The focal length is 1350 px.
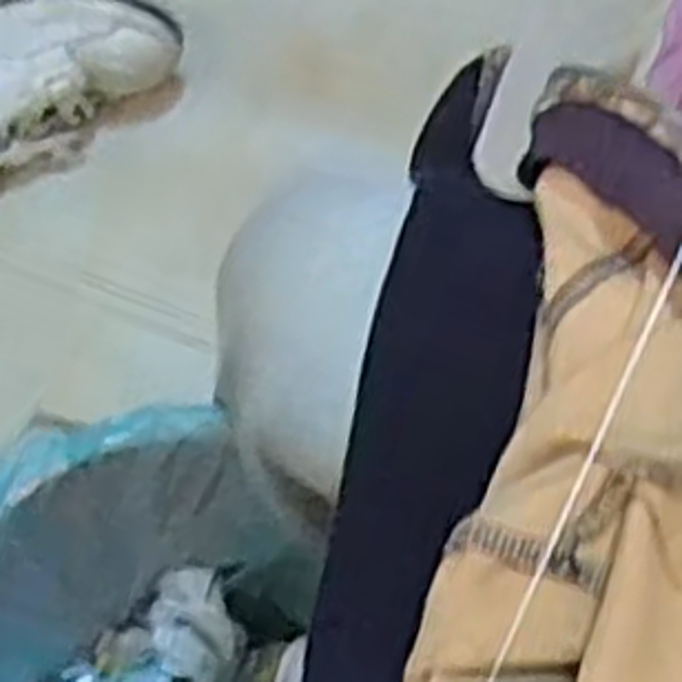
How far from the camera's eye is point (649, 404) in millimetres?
385

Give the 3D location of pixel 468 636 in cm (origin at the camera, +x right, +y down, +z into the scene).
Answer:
(3.4, 7.9, 35.8)

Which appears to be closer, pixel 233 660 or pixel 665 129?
pixel 665 129

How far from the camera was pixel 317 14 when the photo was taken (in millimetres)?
1196

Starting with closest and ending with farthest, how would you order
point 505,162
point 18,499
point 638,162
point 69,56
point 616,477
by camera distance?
point 616,477, point 638,162, point 18,499, point 69,56, point 505,162

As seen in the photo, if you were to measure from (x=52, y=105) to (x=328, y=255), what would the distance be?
2.058 feet

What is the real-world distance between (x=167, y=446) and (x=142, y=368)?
0.342 metres

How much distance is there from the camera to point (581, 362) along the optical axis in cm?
39.8

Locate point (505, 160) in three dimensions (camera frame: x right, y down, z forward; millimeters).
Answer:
(133, -145, 1118)

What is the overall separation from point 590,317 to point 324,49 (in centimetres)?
82.9

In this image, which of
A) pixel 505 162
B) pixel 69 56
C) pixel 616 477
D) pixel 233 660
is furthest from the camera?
pixel 505 162

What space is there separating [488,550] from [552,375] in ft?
0.207

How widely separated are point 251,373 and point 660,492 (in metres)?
0.150

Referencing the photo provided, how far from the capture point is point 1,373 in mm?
1039

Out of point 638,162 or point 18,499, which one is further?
point 18,499

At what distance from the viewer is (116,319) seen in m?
1.033

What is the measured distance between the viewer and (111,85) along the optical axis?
1.031 m

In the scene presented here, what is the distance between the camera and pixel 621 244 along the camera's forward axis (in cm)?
42.2

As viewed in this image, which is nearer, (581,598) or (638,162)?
(581,598)

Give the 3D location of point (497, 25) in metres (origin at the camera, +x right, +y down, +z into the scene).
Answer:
(0.136, -0.276, 1.221)

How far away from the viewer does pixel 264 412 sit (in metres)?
0.448

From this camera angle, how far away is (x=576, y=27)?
1214 mm

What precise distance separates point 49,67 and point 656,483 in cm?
75.3
